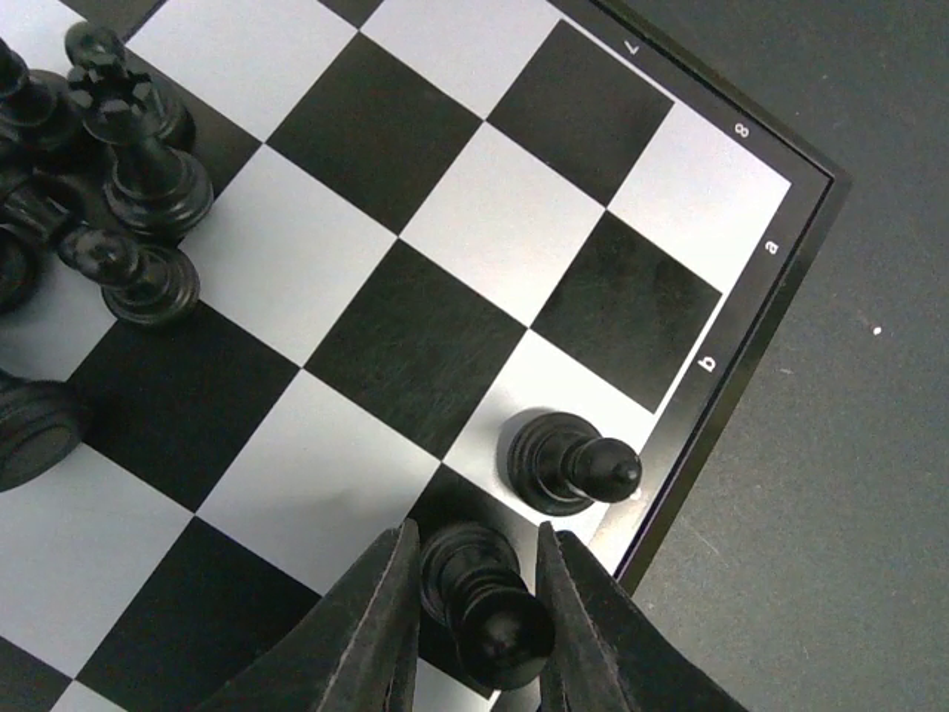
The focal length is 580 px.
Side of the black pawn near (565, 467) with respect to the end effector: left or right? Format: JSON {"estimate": "right"}
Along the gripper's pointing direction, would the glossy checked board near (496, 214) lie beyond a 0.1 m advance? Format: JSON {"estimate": false}
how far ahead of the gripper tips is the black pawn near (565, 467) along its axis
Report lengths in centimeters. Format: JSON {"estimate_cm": 0.6}
